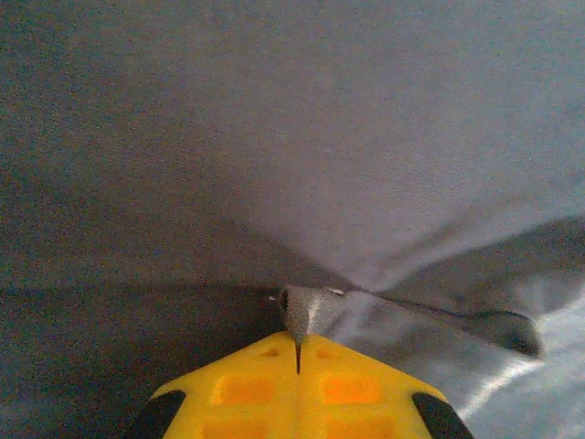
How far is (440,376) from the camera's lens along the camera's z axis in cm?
12.8

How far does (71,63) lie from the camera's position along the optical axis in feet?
0.253

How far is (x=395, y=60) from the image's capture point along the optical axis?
4.58 inches

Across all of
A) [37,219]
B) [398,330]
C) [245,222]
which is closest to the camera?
[37,219]

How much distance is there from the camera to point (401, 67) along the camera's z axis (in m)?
0.118

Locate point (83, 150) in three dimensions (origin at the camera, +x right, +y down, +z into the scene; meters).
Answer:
(-0.046, -0.016, 0.080)

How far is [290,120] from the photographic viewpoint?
102 millimetres

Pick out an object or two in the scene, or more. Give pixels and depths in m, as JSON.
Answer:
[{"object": "t-shirt", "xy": [306, 312], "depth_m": 0.095}]

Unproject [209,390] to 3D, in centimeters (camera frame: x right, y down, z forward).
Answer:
(-1.5, 3.1, 6.5)

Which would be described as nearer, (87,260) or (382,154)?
(87,260)

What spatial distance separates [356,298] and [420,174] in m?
0.050

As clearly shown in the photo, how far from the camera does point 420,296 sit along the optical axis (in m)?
0.133

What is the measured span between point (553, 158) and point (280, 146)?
0.135 meters

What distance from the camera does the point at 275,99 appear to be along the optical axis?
99mm

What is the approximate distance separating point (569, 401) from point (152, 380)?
0.229 m

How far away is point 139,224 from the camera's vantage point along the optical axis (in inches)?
3.42

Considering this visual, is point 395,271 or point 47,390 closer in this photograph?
point 47,390

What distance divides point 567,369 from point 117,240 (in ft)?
0.773
